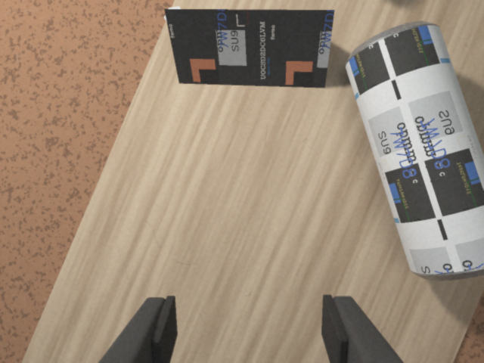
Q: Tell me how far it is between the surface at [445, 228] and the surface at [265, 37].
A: ~5.8in
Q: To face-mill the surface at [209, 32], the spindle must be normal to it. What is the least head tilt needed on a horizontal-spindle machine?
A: ~39°
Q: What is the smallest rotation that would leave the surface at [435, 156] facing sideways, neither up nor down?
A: ~78°
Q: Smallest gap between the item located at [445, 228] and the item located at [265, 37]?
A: ~0.5in
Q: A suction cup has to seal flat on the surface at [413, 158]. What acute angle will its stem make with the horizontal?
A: ~57°
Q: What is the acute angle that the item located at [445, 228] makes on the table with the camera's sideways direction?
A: ~74°
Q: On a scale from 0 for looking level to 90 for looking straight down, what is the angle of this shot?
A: ~82°
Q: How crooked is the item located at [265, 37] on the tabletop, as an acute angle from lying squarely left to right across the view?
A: ~4°
